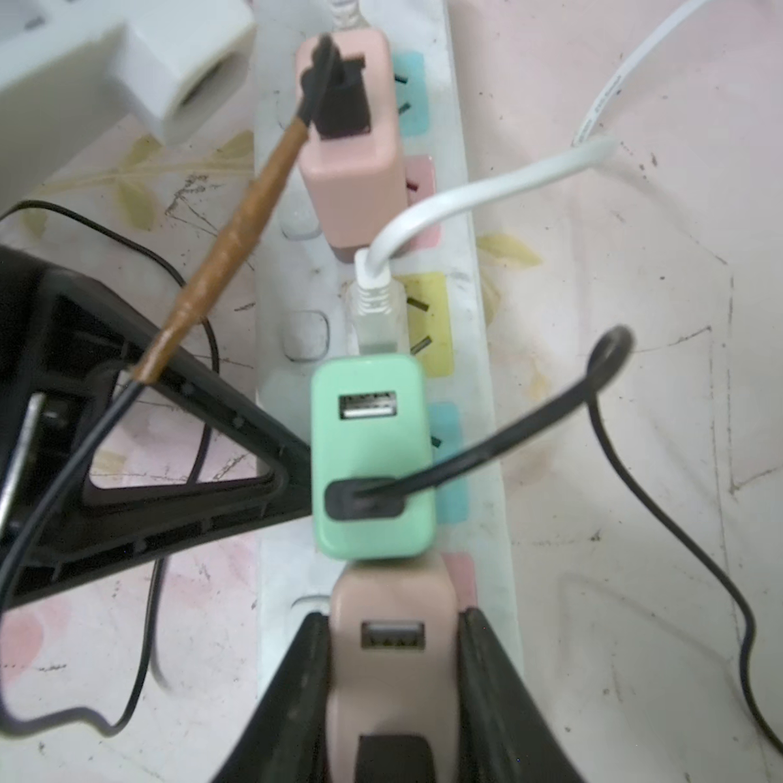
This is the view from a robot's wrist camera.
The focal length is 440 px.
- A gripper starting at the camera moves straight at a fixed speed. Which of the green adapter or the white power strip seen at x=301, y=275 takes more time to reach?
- the white power strip
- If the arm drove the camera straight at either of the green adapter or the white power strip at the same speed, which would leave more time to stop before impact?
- the white power strip
